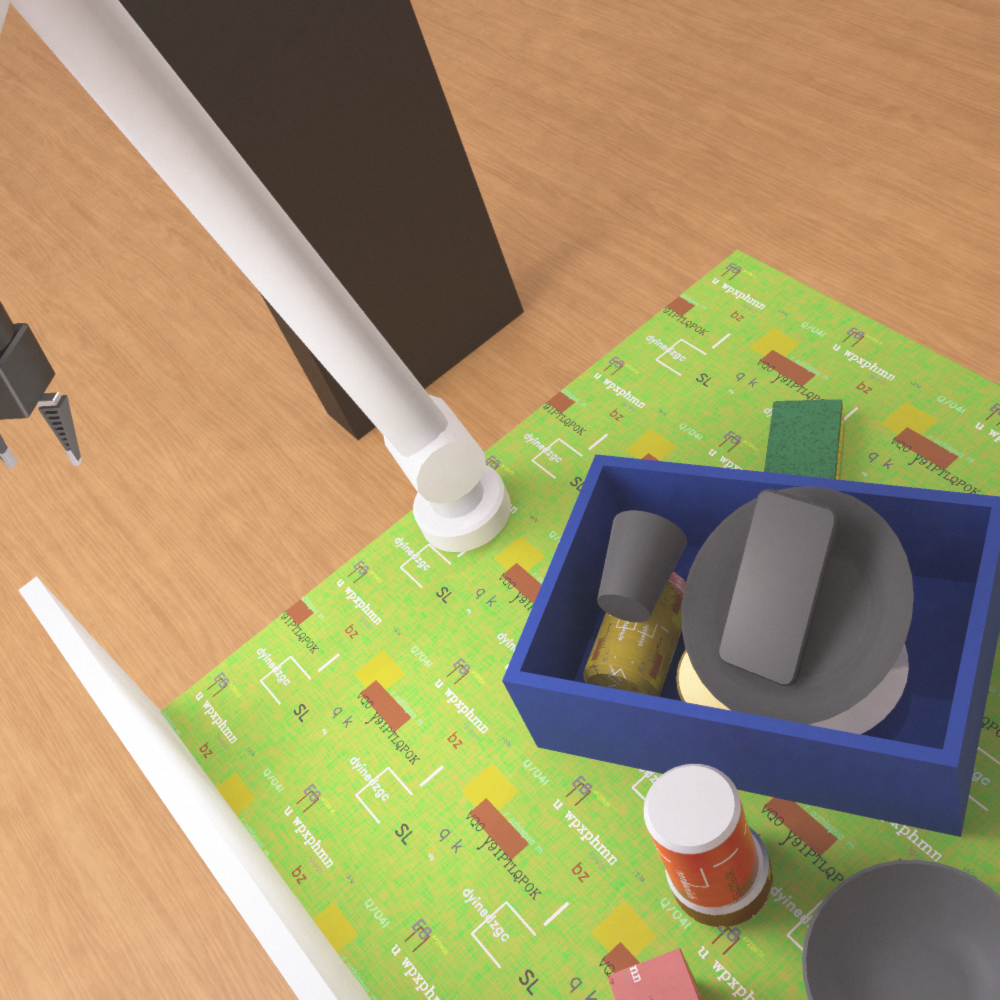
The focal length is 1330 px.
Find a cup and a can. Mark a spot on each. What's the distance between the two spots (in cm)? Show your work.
Cup: pixel (638, 564), depth ≈ 118.2 cm
Can: pixel (702, 835), depth ≈ 99.0 cm
Offset in the image plane ≈ 19.4 cm
Depth offset = 118.2 - 99.0 = 19.2 cm
Distance = √(offset in the image plane² + depth offset²) = √(19.4² + 19.2²) = 27.3 cm
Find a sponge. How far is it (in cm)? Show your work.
Location: (805, 438)
Edge pixels: (769, 432), (841, 439)
Size in the image = √((841 - 769)² + (439 - 432)²) = 72 px
Physical size ≈ 7.4 cm
Depth = focal length · physical size / size in the image = 1330 · 7.4 / 72 = 136.7 cm
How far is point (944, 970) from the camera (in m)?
1.017
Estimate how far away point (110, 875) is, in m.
2.020
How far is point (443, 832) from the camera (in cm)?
121.8
